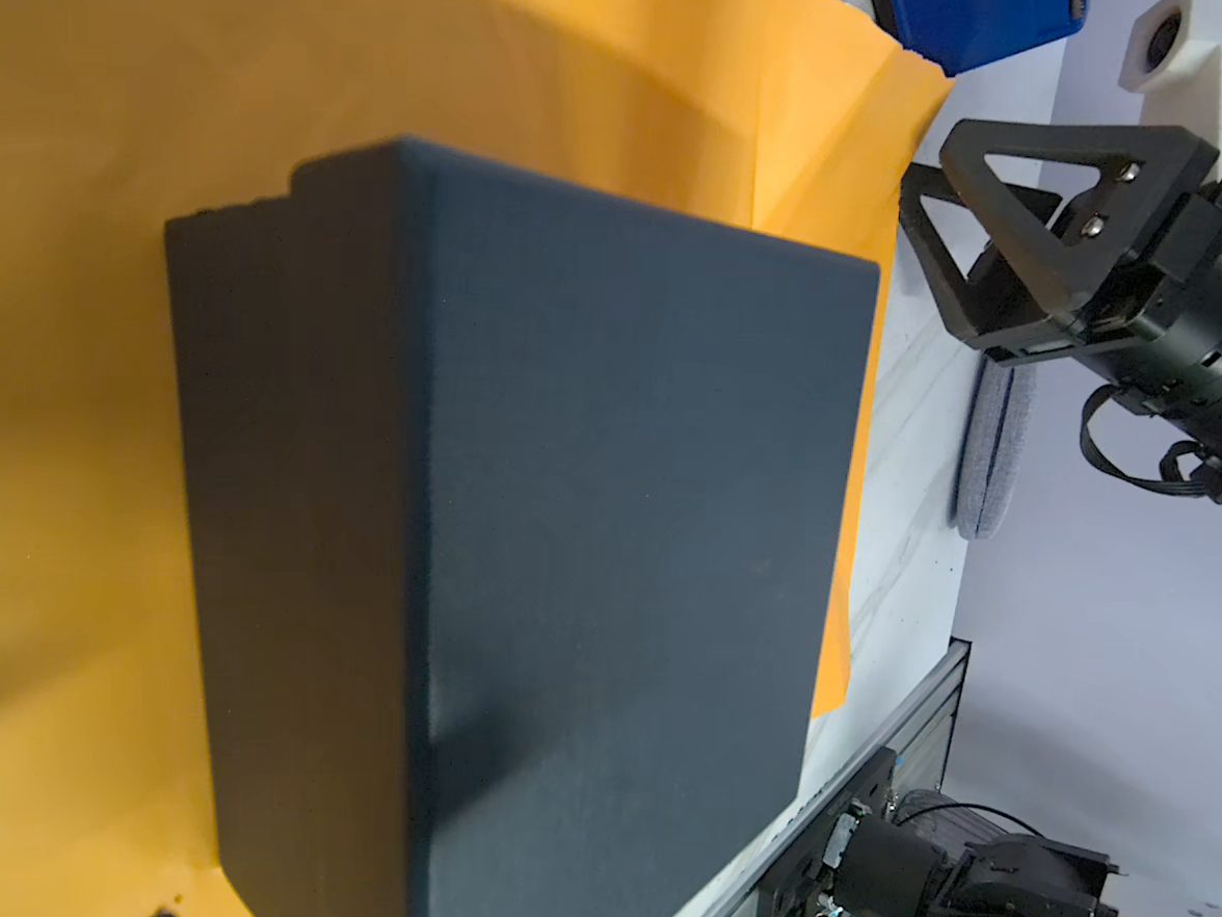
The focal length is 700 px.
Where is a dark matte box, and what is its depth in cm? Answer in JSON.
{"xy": [522, 388], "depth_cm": 9.0}
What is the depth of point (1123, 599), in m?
0.584
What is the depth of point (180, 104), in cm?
12.1
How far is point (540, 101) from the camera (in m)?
0.176
